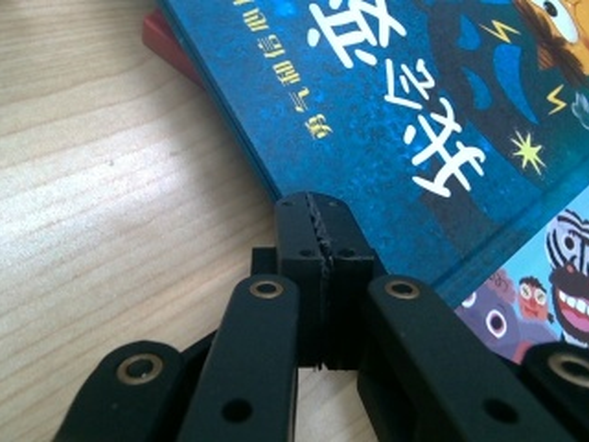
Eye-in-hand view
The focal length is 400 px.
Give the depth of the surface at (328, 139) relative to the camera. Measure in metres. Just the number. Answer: 0.117
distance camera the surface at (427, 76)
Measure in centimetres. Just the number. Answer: 14.3
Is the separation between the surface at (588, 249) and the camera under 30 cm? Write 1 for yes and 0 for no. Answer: 1
